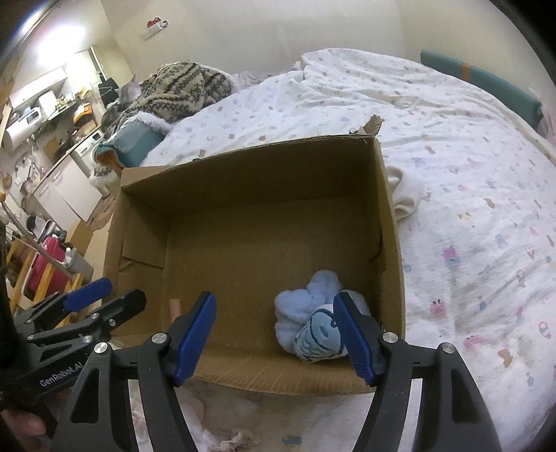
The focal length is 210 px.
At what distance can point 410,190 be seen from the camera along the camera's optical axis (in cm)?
21.9

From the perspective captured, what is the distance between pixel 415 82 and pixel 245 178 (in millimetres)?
1014

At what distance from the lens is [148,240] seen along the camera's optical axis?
0.832 ft

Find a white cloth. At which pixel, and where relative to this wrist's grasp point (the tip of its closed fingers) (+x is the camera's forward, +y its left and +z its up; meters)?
(405,194), offset (0.089, -0.152, 0.092)

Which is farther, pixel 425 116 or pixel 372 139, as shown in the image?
pixel 425 116

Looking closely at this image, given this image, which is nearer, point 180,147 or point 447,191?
point 447,191

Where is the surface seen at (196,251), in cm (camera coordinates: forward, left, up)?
(27.1, 10.6, -1.4)

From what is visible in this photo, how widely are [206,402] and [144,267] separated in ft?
0.608

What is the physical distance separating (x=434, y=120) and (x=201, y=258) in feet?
2.226

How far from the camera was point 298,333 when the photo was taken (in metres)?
0.176

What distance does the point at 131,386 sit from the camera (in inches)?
7.63

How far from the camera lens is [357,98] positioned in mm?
577

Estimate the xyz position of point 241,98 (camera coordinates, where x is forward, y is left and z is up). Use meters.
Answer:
(0.709, 0.141, 0.570)

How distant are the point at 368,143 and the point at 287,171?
0.079m

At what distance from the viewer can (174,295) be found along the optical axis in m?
0.262

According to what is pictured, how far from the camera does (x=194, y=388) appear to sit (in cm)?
18.8

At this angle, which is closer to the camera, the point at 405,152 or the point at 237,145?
the point at 405,152

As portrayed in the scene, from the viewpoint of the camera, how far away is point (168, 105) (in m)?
0.548
